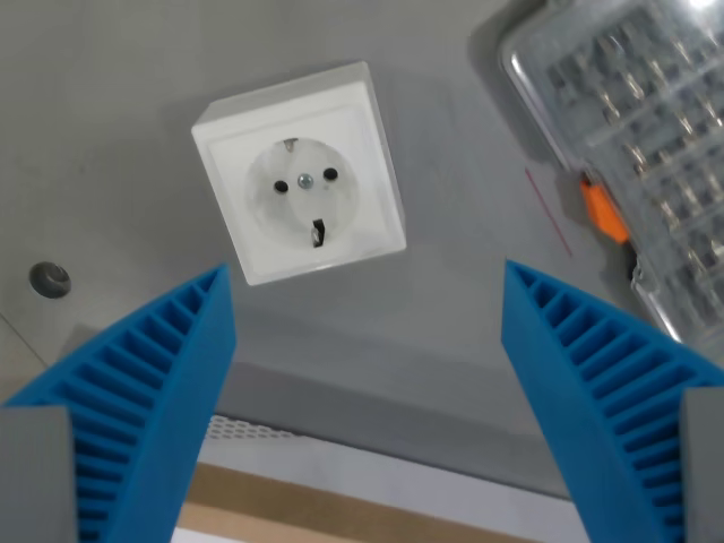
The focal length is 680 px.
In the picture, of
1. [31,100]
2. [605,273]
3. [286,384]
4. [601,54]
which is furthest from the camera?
[286,384]

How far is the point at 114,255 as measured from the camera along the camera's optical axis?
0.30 meters

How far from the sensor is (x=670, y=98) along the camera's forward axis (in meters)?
0.26

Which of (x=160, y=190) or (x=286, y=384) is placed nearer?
(x=160, y=190)

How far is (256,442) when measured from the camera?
32.0 centimetres

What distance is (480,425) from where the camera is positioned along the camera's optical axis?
335 millimetres

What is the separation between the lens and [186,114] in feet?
0.90

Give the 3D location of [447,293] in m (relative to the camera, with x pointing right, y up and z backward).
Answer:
(0.037, -0.007, -0.306)

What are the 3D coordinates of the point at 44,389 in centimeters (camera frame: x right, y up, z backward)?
(-4.6, -1.6, -10.0)

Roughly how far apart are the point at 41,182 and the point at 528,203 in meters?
0.20

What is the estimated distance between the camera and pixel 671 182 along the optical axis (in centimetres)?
26.7

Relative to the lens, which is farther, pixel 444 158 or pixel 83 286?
pixel 83 286

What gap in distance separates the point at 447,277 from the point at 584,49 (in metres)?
0.11

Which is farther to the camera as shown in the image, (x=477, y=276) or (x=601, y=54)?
(x=477, y=276)

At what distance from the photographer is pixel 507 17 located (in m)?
0.26

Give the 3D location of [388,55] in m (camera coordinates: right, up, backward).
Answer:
(0.009, 0.086, -0.265)

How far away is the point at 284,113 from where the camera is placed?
0.23m

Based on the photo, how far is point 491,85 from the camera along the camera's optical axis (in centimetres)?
26.9

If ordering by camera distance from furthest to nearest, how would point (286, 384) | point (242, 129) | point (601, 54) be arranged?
point (286, 384) > point (601, 54) > point (242, 129)

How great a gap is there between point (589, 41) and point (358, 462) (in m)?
0.21

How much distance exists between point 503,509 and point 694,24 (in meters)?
0.23

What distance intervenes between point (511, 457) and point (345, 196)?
0.566 feet

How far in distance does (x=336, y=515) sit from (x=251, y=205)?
14.1cm
